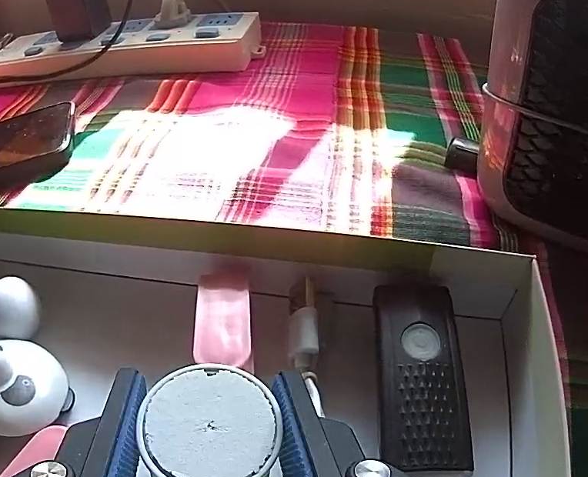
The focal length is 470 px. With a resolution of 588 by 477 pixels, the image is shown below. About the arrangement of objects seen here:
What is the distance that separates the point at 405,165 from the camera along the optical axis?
0.246 metres

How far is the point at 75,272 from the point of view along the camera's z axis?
0.191 m

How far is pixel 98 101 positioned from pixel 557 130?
0.978 ft

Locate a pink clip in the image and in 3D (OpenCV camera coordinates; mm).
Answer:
[225, 321], at (-21, 26, 145)

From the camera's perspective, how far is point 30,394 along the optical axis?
0.131 meters

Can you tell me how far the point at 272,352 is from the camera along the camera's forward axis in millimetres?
163

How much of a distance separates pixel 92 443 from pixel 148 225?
99 millimetres

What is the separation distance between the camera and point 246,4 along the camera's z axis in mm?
462

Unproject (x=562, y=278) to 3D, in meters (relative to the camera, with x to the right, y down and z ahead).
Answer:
(0.124, 0.016, 0.191)

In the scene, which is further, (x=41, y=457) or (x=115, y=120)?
(x=115, y=120)

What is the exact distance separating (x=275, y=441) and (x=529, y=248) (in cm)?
15.9

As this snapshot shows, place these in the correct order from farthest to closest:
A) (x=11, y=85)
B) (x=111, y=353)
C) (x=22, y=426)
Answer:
(x=11, y=85), (x=111, y=353), (x=22, y=426)

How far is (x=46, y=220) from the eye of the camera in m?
0.174

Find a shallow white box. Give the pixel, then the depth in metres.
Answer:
(542, 364), 0.128 metres

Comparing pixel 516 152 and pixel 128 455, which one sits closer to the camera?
pixel 128 455

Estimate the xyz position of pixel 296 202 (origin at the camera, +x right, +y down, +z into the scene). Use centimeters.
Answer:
(0.1, -1.7, 22.4)

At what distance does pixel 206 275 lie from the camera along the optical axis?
0.166 m

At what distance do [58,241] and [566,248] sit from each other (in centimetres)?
23.1

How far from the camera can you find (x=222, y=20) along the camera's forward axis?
14.21 inches
